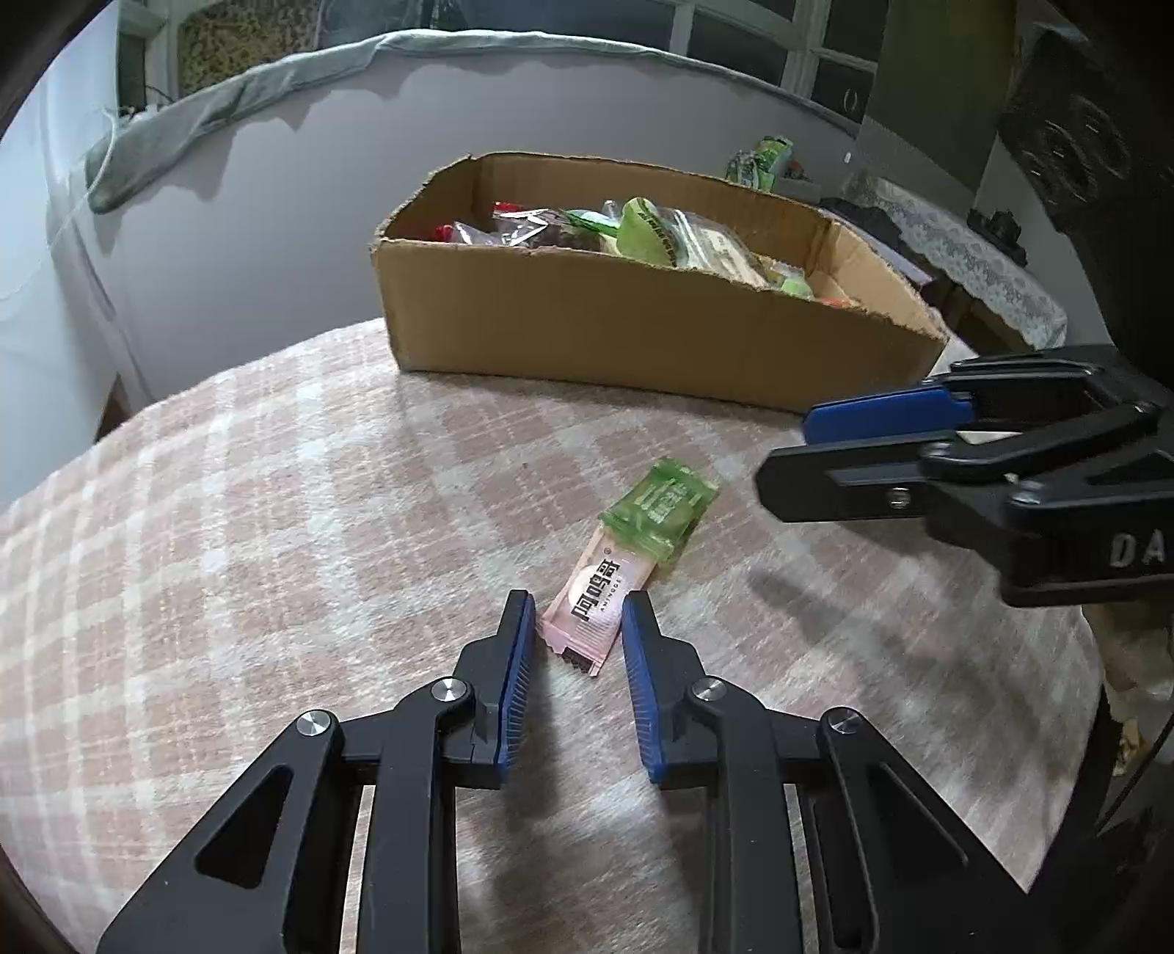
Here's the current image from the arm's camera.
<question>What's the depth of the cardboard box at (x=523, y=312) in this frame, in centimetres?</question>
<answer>~15.7 centimetres</answer>
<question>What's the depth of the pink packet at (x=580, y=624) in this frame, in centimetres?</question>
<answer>~12.6 centimetres</answer>
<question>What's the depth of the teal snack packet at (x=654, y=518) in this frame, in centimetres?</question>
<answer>~14.8 centimetres</answer>
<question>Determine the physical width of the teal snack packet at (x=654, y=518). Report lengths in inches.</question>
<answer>~1.0 inches</answer>
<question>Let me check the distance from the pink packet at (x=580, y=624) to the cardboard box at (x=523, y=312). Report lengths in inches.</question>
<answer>~4.3 inches</answer>
